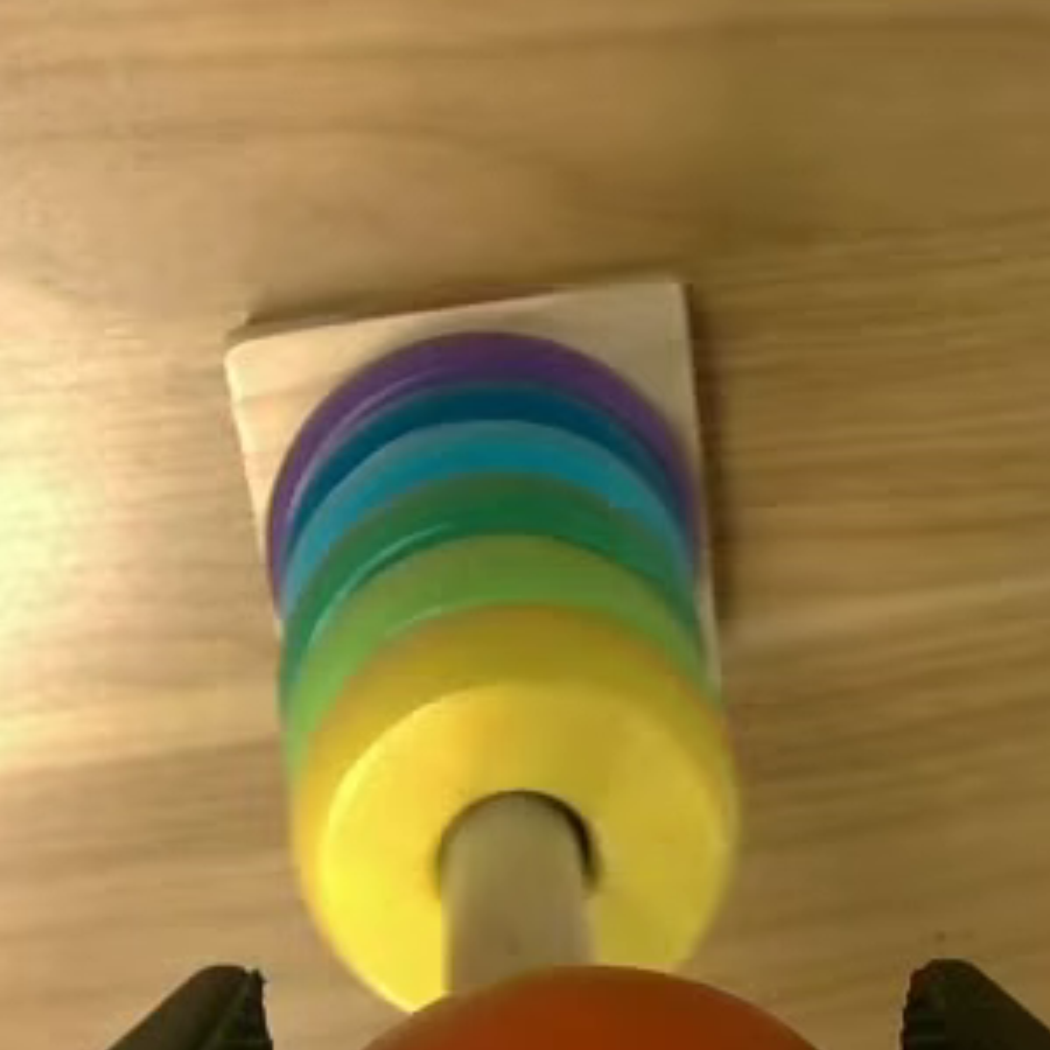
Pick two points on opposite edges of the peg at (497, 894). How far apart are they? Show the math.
Physical size ≈ 1.4 cm
Edges: (444, 898), (590, 888)
Size in pixels = sqrt((590 - 444)^2 + (898 - 888)^2) = 146 px
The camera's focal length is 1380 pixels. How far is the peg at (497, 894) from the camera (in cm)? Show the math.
Distance = focal length * physical size / size in pixels = 1380 * 1.4 / 146 = 13.2 cm
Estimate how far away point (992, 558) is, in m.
0.293
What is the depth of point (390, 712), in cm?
14.1
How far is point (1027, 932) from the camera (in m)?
0.324
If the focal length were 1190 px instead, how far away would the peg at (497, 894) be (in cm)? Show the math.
Distance = focal length * physical size / size in pixels = 1190 * 1.4 / 146 = 11.4 cm
